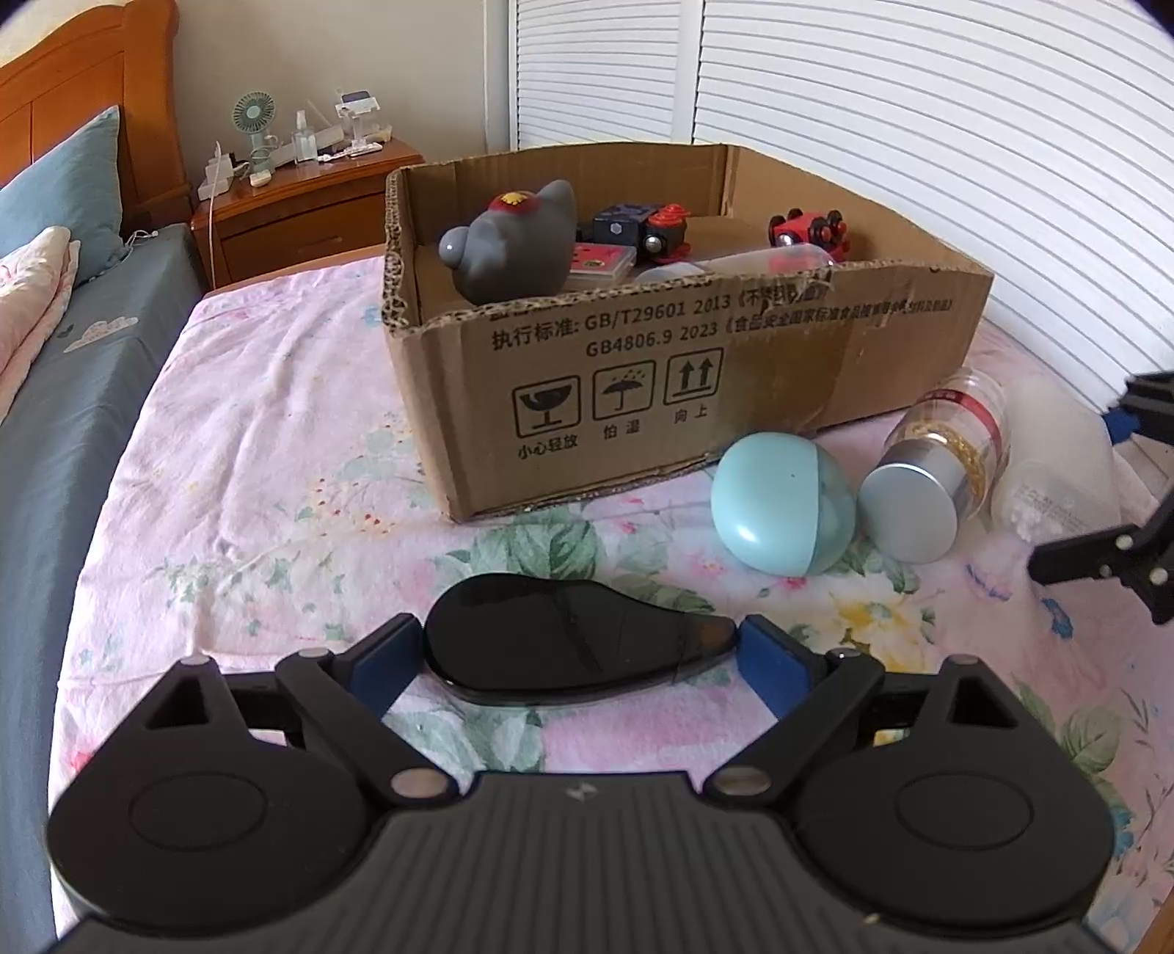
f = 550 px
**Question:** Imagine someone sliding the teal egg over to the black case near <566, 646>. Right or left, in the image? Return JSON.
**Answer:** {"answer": "left"}

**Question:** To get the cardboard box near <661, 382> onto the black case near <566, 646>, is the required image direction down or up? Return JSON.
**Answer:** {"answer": "down"}

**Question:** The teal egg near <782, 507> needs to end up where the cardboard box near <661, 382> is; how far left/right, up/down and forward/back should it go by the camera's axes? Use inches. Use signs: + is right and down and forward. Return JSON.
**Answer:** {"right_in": -1.6, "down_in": -1.6, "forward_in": 0.0}

